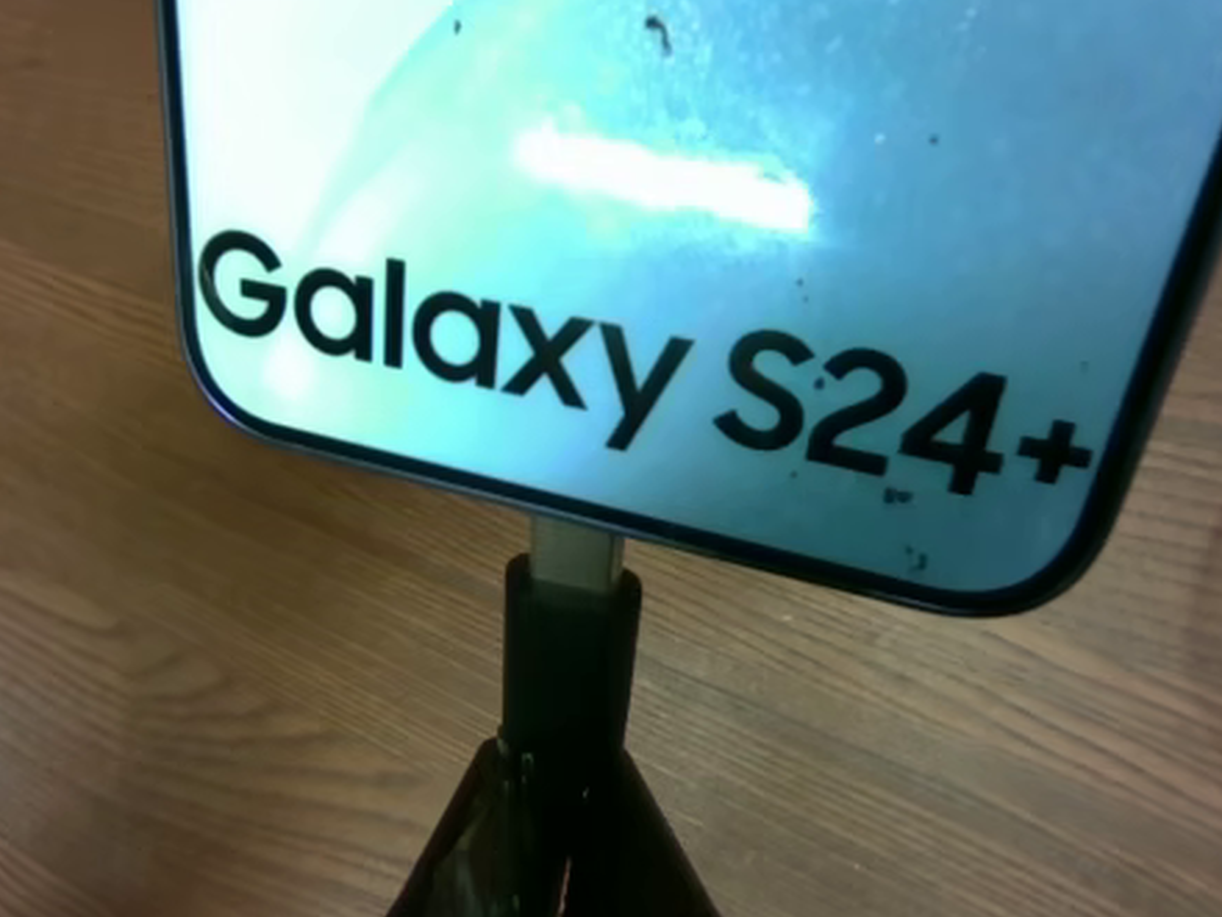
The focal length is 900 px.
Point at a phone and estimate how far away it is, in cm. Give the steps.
Location: (701, 251)
Edges: (179, 287), (1203, 287)
Apparent size = 1203 - 179 = 1024 px
Physical size ≈ 7.2 cm
Distance = focal length · physical size / apparent size = 900 · 7.2 / 1024 = 6.3 cm
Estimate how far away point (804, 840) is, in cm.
36.6
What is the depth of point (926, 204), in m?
0.056
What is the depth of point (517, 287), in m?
0.065
